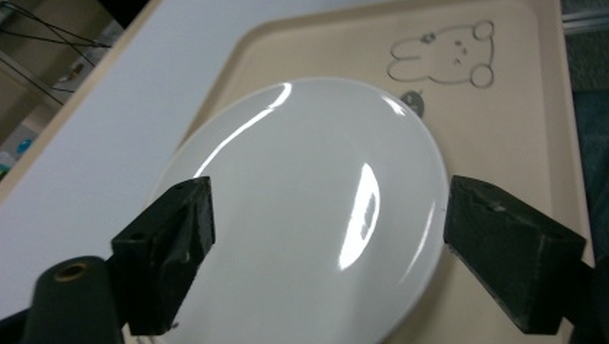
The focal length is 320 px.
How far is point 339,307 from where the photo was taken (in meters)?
0.164

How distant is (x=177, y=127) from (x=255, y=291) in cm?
18.9

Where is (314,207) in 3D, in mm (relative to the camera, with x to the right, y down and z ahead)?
(7, 23, 203)

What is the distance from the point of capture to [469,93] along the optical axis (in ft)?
0.690

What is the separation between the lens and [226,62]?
0.304m

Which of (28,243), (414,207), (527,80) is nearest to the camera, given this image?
(414,207)

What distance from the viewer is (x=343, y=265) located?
17.5 centimetres

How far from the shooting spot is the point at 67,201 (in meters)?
0.295

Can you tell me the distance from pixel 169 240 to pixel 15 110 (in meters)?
1.671

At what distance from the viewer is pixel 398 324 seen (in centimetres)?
14.9

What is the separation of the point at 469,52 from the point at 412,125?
7.8 centimetres

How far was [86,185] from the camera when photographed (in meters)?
0.298

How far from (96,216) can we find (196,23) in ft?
0.933

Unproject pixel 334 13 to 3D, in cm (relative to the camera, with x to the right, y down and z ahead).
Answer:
(2.9, -15.1, 29.9)

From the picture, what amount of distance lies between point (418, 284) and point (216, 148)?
18.7cm

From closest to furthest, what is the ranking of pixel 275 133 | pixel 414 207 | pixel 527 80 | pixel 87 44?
1. pixel 414 207
2. pixel 527 80
3. pixel 275 133
4. pixel 87 44

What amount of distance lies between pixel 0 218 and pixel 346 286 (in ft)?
1.174

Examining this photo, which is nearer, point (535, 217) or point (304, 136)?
point (535, 217)

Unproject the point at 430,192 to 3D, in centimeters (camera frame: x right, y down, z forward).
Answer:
(7.3, 1.2, 18.1)

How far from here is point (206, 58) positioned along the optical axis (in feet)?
1.180

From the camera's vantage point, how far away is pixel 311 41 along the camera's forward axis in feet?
1.007

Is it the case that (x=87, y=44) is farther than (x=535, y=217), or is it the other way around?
(x=87, y=44)

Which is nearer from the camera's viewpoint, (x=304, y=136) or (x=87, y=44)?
(x=304, y=136)
